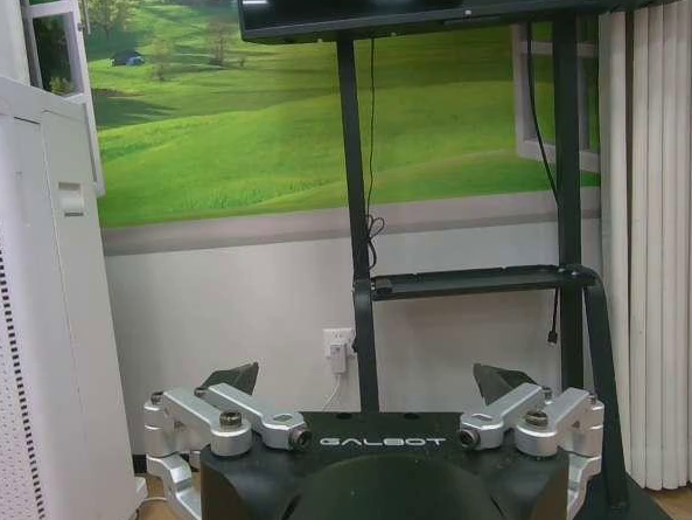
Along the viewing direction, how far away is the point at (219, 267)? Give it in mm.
about 1328 mm
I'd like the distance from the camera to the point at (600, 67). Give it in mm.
about 1106 mm
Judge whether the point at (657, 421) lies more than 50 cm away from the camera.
yes
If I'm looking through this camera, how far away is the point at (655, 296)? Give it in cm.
about 108.2 cm
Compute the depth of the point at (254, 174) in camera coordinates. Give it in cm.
about 128.8 cm
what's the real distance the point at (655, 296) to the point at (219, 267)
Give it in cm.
about 113.2 cm
